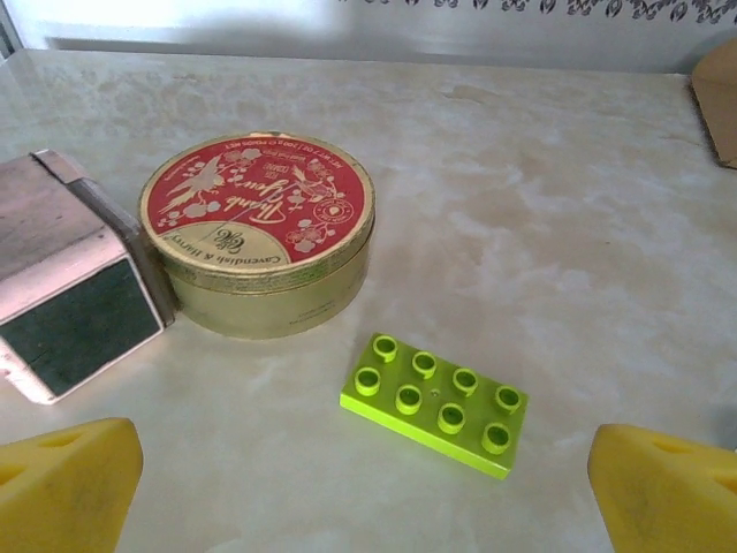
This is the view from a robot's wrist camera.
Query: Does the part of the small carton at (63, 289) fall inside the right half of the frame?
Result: no
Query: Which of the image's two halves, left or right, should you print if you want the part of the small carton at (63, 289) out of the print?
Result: right
